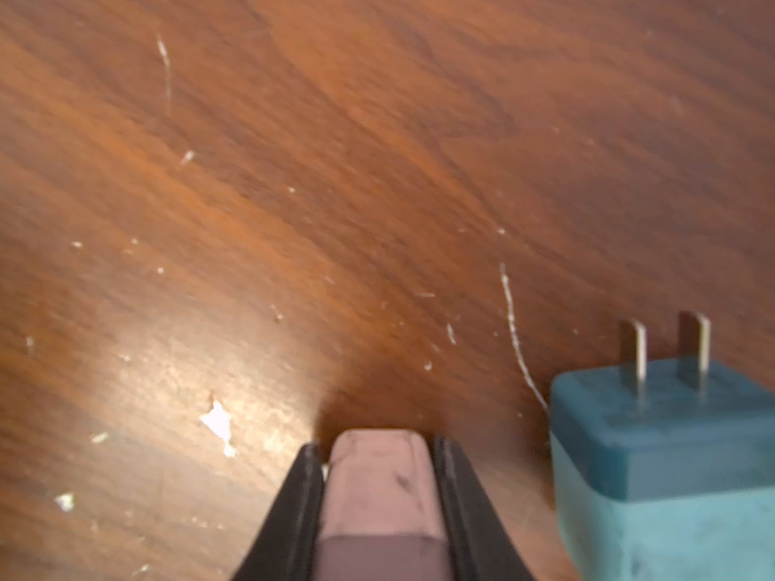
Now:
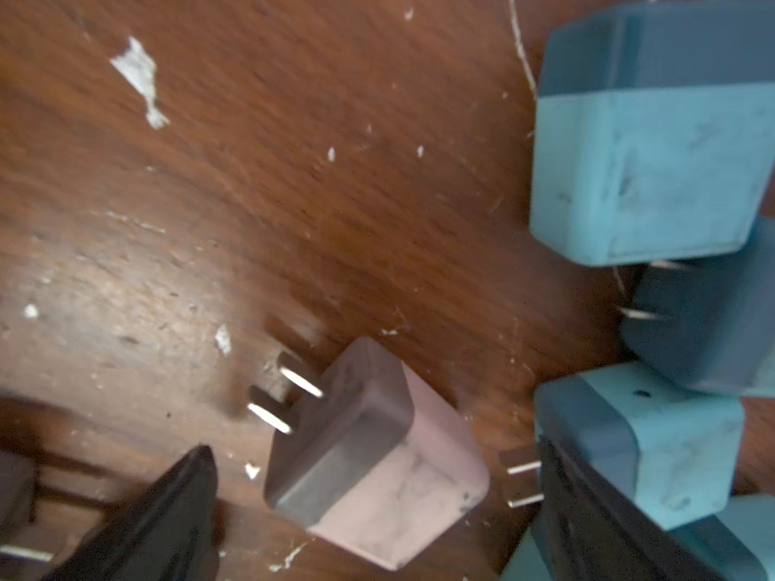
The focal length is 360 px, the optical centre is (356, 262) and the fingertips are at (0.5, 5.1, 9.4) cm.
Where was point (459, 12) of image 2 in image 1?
[471, 360]
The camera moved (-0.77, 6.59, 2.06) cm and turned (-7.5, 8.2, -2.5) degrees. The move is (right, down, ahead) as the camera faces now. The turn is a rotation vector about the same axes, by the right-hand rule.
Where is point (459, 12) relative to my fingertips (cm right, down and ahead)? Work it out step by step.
Same point in image 1: (471, 360)
Lens distortion: small, but non-square pixels can throw off triangulation
Depth ≈ 8.2 cm
Right of the camera ≈ 2.3 cm
Down from the camera ≈ -5.3 cm
From the fingertips = (right, down, depth) - fingertips = (2.3, -5.3, 8.2) - (0.5, 5.1, 9.4) = (1.8, -10.4, -1.2) cm
Would closing now pinch that exact spot? no
